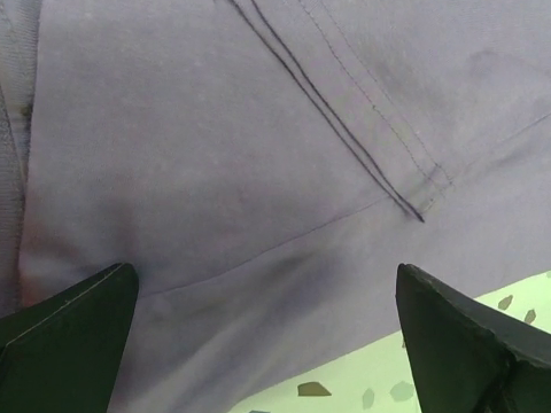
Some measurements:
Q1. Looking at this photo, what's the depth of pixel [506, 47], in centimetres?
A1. I'd estimate 18.5 cm.

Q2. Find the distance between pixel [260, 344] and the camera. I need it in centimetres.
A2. The camera is 18.2 cm from pixel [260, 344].

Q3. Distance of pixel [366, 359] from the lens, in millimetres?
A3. That's 205 mm.

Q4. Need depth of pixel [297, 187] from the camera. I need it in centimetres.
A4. The camera is 16.9 cm from pixel [297, 187].

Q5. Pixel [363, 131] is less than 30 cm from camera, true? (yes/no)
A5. Yes

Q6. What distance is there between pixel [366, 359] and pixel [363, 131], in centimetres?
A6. Somewhere around 10.5 cm.

